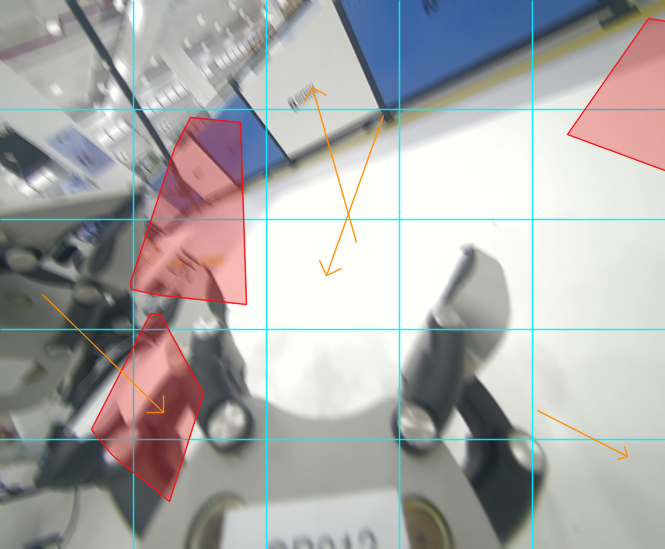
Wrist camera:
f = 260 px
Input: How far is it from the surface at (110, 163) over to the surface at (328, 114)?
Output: Straight line: 10.7 ft.
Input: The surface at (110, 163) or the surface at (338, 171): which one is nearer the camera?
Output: It's the surface at (338, 171).
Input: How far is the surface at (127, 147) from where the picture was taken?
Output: Somewhere near 14.9 ft.
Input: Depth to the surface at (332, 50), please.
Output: I'd say 6.0 ft.
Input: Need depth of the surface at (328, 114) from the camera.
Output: Estimated at 7.5 ft.
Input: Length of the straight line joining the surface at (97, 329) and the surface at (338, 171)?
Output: Looks like 7.2 ft.
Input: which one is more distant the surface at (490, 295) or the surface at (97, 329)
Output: The surface at (97, 329) is the farther one.
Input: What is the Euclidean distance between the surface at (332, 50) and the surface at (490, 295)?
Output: It comes to 8.3 ft.
